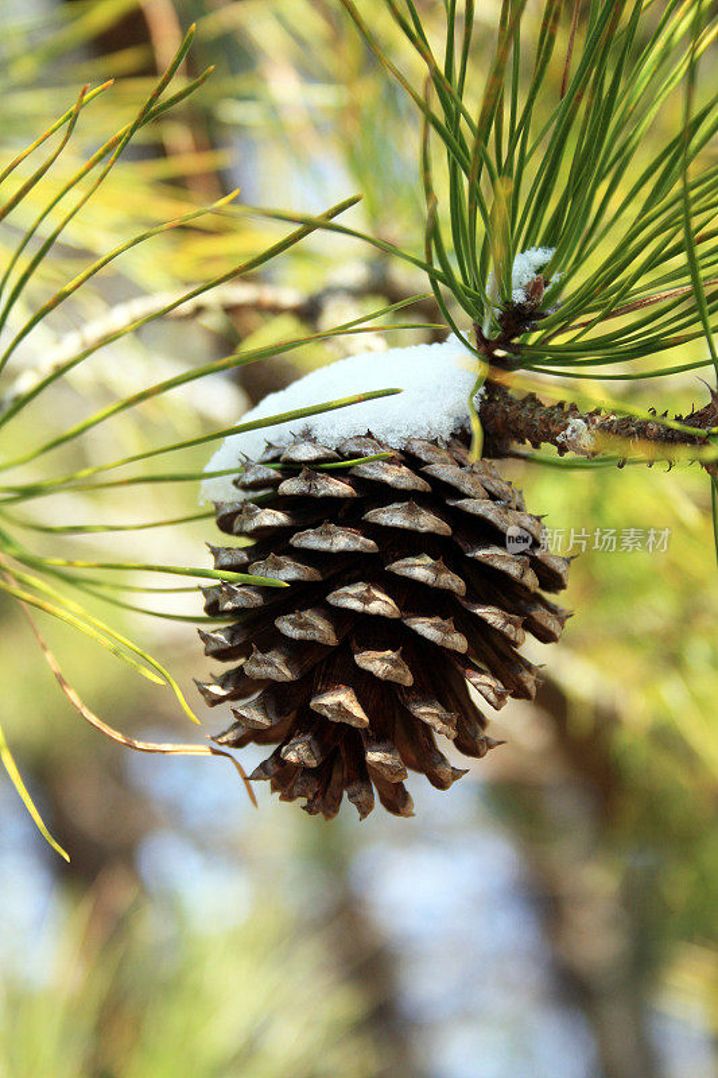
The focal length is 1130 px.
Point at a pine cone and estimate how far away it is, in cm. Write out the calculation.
Position in the image: (373, 616)
Edges: (292, 799), (454, 441)
Size in the image = √((454 - 292)² + (799 - 441)²) = 393 px
Real size ≈ 8.5 cm
Distance = focal length × real size / size in the image = 1130 × 8.5 / 393 = 24.4 cm
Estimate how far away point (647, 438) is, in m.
0.23
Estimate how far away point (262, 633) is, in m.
0.25
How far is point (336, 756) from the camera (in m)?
0.25
